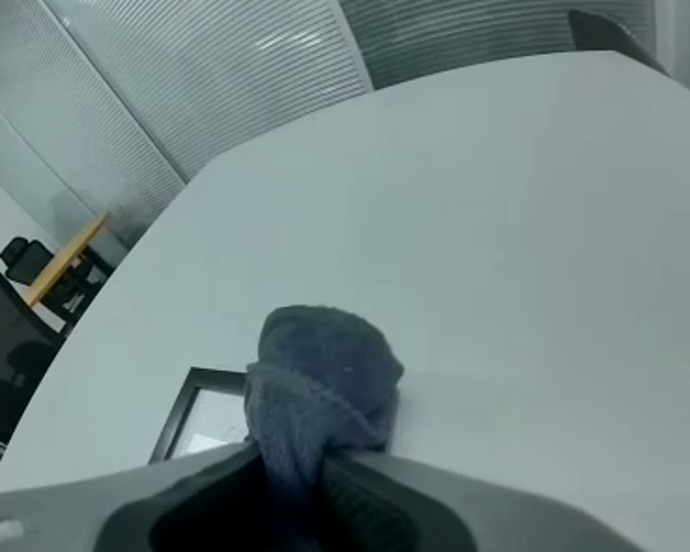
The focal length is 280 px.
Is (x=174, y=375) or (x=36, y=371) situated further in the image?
(x=36, y=371)

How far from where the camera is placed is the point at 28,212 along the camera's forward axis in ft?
6.11

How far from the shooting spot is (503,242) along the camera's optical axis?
193mm

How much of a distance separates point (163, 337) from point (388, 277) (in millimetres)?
229

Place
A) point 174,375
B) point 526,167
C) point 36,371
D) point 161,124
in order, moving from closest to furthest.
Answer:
1. point 174,375
2. point 526,167
3. point 36,371
4. point 161,124

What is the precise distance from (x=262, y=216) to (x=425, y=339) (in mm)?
260

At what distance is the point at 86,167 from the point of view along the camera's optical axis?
55.18 inches

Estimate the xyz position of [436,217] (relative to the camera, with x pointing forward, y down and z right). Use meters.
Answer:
(0.232, -0.047, 0.074)

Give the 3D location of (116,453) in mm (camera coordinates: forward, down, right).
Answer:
(165, 152, -191)

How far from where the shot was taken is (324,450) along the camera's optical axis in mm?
87

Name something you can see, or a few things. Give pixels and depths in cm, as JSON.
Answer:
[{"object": "cloth", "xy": [315, 377], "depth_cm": 9.8}]

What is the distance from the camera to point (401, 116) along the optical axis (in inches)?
15.94

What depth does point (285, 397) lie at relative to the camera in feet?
0.30

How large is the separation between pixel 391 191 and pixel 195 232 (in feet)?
0.99

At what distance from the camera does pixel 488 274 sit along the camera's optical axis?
18.0 centimetres

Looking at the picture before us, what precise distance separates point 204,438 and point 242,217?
0.951 ft

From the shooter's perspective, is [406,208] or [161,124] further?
[161,124]

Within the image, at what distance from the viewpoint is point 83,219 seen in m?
1.83
